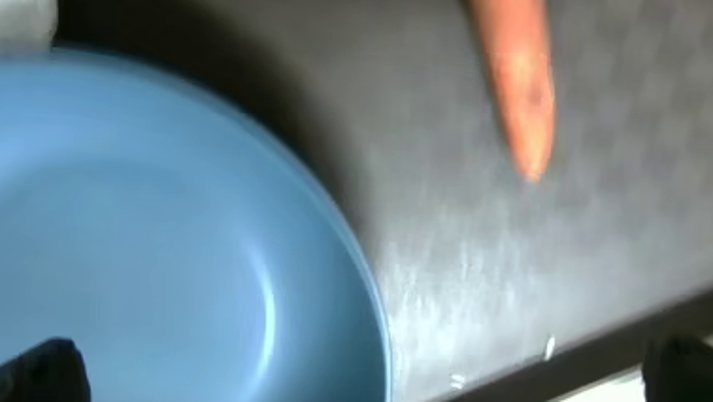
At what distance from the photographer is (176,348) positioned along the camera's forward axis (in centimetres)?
24.0

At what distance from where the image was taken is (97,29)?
20.9 cm

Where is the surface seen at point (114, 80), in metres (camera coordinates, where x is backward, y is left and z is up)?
(-0.187, 0.075, 0.037)

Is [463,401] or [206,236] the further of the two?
[463,401]

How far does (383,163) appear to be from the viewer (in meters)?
0.22

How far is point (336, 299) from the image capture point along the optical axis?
218mm

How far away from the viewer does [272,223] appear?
22.1 cm

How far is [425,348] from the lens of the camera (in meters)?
0.24

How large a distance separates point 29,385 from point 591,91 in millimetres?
196

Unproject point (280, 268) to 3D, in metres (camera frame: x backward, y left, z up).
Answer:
(-0.229, 0.028, -0.025)

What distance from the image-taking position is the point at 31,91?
7.55 inches

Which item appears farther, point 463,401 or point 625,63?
point 463,401

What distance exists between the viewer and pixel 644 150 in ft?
0.73

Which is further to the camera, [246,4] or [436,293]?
[436,293]

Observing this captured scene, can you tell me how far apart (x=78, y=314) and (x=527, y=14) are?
19.5 centimetres

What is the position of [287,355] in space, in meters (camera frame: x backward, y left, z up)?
(-0.238, 0.026, -0.058)

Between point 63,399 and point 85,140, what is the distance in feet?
0.46

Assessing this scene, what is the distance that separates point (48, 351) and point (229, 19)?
14.5 centimetres

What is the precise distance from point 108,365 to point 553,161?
0.610ft

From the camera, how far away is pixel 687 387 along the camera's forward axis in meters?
0.09

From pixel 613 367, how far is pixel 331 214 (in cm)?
13.8
